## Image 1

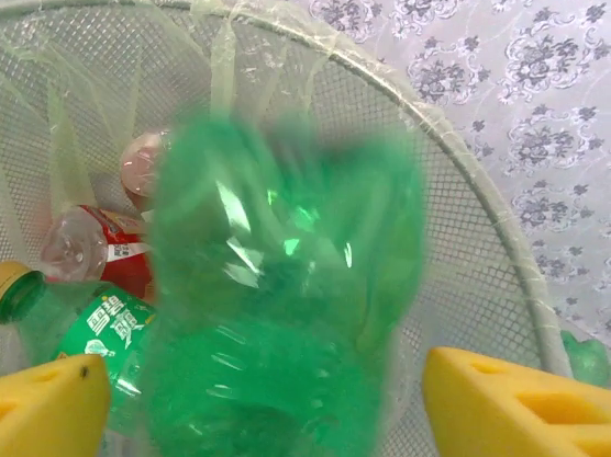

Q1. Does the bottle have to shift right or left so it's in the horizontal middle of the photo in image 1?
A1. right

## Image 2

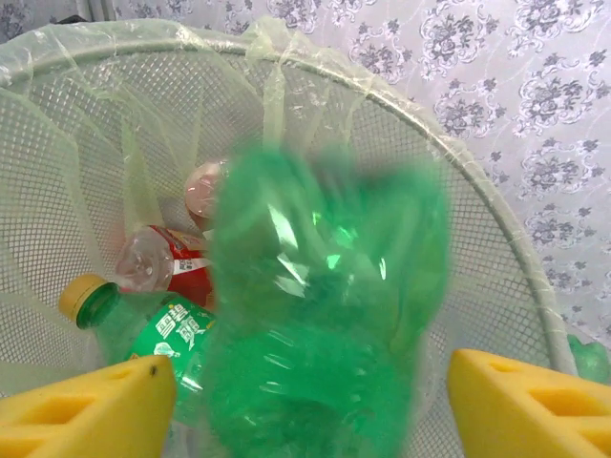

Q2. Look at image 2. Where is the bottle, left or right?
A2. left

